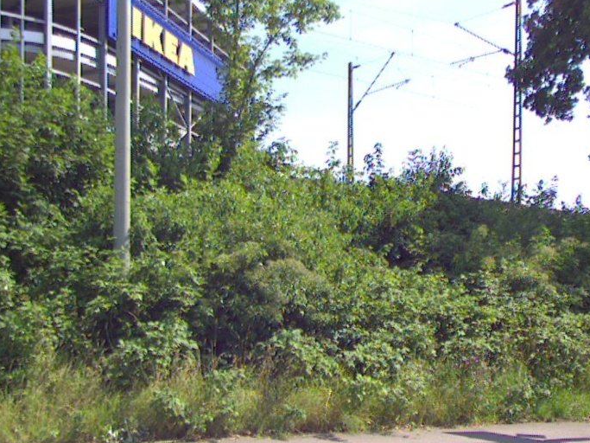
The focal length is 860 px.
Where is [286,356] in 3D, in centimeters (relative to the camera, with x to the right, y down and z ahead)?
(-12, 179, 1170)

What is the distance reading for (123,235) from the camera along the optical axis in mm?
13788

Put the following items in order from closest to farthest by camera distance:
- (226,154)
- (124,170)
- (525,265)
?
(124,170)
(525,265)
(226,154)

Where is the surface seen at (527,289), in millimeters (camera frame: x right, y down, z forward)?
(4607, 1313, 17208)

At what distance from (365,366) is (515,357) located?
3.97 meters

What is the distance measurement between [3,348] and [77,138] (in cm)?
802

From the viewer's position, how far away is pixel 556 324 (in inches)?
628

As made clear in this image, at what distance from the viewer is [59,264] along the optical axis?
40.7 feet

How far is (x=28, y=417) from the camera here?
10038 mm

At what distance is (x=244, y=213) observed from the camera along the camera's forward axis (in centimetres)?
1484

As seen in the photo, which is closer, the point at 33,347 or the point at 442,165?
the point at 33,347

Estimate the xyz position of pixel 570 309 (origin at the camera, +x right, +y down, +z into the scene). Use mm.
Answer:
(5612, 1742, 17641)

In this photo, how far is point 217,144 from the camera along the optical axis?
1969 centimetres

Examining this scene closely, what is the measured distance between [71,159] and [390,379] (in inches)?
298

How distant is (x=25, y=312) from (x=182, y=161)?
801 centimetres

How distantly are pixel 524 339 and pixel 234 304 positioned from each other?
607 centimetres

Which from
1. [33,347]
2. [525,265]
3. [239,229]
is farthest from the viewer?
[525,265]

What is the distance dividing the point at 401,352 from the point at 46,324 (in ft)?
17.1

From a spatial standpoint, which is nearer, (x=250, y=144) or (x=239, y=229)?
(x=239, y=229)

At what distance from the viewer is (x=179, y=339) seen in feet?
36.1

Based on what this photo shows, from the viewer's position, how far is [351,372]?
12726 millimetres

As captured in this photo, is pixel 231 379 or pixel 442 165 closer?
pixel 231 379

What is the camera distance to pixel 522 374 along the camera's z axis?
46.6 feet
